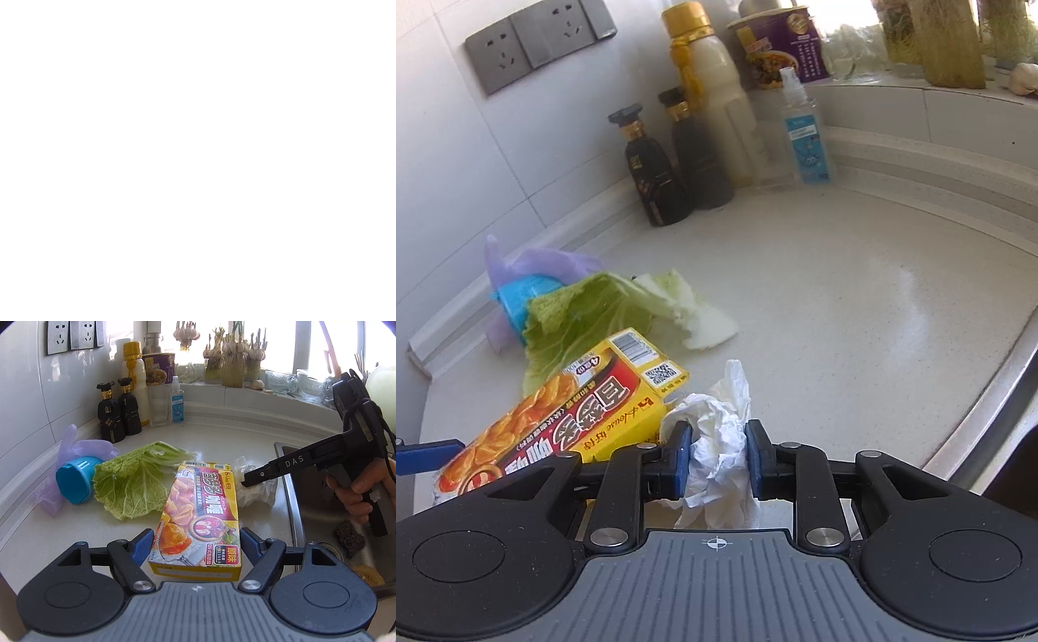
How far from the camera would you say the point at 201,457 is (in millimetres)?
345

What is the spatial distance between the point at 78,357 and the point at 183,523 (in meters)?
0.42

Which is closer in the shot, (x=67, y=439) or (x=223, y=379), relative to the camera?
(x=67, y=439)

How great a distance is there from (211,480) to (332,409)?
0.49m

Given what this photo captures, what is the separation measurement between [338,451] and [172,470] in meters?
0.25

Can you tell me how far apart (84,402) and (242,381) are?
0.42 metres

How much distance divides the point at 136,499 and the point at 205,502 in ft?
0.41

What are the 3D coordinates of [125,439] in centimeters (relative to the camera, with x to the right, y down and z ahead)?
(-18.6, -11.9, 41.4)

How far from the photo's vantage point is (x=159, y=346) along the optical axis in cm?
42.9

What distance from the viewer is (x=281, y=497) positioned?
0.849 ft

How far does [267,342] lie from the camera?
0.38 metres

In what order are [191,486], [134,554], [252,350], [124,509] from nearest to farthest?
[134,554], [191,486], [124,509], [252,350]

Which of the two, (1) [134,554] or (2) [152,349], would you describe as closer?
(1) [134,554]

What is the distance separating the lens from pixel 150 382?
1.534 feet

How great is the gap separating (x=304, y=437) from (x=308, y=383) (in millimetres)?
175

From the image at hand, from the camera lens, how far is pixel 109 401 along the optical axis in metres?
0.34

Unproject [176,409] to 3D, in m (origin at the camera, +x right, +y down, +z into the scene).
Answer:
(-0.062, -0.213, 0.458)

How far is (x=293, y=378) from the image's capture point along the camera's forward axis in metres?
0.40

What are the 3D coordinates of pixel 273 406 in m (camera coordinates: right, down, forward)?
(0.208, -0.228, 0.438)

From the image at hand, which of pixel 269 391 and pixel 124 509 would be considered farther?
pixel 269 391

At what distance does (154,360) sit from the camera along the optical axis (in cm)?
41.9

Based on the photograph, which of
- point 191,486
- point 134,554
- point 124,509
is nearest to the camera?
point 134,554

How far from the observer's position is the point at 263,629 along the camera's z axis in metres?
0.04
